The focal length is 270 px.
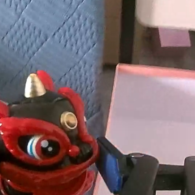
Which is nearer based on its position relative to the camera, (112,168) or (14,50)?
(112,168)

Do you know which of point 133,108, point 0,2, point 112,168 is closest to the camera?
point 112,168

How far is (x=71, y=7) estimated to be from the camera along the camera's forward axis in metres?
0.344

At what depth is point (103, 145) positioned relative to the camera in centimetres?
12.1

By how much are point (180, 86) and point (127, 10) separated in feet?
0.464

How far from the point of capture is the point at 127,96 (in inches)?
16.58

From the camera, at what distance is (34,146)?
4.25 inches

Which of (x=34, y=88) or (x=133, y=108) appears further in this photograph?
(x=133, y=108)

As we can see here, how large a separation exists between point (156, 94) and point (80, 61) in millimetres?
130

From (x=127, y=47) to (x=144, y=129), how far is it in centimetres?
14.8

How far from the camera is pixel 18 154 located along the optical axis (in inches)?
4.26

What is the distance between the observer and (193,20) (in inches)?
14.01

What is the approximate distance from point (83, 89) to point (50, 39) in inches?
3.71

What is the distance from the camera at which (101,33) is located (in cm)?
37.1

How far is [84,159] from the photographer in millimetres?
117

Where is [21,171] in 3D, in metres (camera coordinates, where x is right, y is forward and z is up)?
(-0.032, 0.109, -0.032)

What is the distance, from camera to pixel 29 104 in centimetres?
11.7

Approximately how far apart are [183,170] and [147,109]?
35.4cm

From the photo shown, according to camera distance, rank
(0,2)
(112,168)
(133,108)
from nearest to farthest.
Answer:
(112,168) → (0,2) → (133,108)

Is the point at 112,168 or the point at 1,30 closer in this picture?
the point at 112,168

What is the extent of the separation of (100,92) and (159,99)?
0.314 feet

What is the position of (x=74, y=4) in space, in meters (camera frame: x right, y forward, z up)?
(-0.029, 0.341, 0.124)

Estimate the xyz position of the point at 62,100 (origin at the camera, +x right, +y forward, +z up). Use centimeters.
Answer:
(-1.6, 12.2, -0.2)
